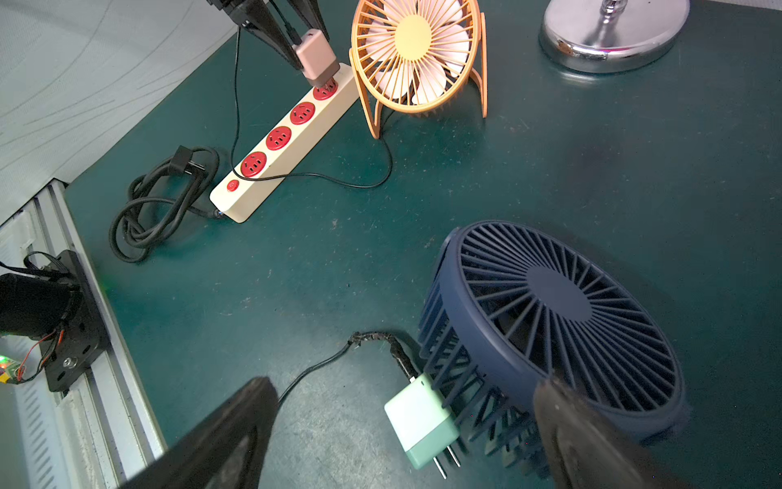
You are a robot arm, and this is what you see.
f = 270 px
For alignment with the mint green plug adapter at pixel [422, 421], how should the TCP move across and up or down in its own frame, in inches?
It's 0.6 inches to the right and 4.5 inches down in the gripper's frame.
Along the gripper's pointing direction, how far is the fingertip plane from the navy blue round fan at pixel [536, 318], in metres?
Something like 0.048 metres.
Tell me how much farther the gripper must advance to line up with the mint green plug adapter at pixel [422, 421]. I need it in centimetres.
Estimated 6.2 centimetres.
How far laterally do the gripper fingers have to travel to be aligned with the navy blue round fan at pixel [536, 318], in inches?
Roughly 2.8 inches to the right.
